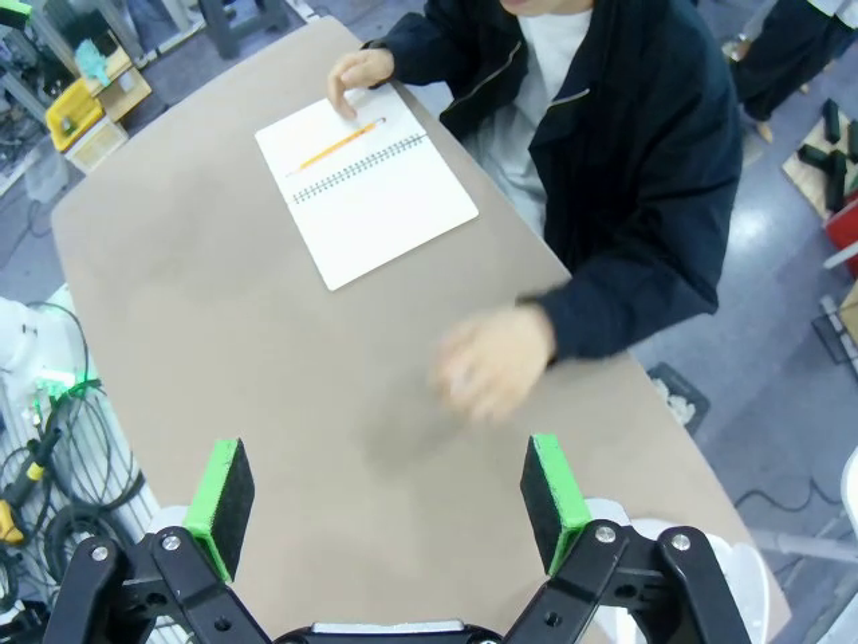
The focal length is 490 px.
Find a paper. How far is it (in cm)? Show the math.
Position in the image: (382, 195)
Edge pixels: (291, 213), (431, 143)
Size in pixels = √((431 − 291)² + (213 − 143)²) = 157 px
True size ≈ 20.8 cm
Distance = focal length × true size / size in pixels = 490 × 20.8 / 157 = 64.9 cm
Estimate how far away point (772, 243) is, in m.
1.526
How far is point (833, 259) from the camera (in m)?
1.432
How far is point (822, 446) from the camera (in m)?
1.336
